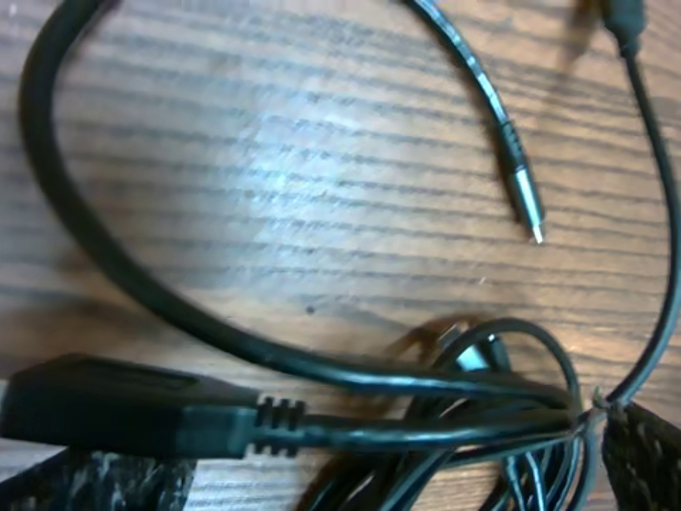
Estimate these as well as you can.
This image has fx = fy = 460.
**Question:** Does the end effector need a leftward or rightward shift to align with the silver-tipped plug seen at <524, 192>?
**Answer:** right

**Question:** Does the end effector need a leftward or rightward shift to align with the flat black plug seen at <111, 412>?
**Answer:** left

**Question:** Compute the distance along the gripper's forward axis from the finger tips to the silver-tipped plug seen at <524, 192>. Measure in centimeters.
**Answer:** 8.4

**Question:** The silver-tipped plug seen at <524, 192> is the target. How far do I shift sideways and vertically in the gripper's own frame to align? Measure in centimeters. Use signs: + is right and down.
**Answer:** (4.1, -2.1)

